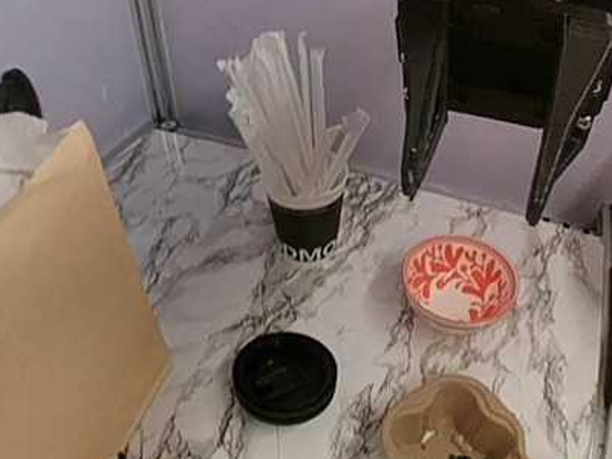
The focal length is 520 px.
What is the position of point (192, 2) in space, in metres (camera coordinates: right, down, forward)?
(-0.174, -0.350, 0.731)

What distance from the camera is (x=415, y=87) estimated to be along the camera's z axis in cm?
18.4

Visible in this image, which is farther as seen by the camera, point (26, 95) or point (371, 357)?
point (26, 95)

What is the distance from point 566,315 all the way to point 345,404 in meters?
0.257

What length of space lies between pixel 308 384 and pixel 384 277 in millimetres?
165

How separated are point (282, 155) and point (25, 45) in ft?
1.343

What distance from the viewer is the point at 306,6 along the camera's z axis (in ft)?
2.170

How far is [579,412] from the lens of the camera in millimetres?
416

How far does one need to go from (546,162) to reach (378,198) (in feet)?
1.619

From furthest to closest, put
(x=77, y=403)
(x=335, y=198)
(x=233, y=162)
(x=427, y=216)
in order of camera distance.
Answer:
1. (x=233, y=162)
2. (x=427, y=216)
3. (x=335, y=198)
4. (x=77, y=403)

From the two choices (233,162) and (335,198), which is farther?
(233,162)

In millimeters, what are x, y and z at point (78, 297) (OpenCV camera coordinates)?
(-150, 46, 318)

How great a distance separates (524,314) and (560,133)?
389 mm

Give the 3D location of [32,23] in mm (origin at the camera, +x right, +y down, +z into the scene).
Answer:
(-361, -273, 582)

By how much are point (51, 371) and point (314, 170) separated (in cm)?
28.5

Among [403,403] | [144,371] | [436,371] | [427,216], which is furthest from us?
[427,216]

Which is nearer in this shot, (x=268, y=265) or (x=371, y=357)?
(x=371, y=357)

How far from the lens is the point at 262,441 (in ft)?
1.369

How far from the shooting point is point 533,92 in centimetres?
21.3

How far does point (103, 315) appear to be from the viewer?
13.75 inches

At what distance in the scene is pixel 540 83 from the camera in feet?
0.683

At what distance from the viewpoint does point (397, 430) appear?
0.386 meters

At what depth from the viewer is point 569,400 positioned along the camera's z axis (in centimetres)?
42.6
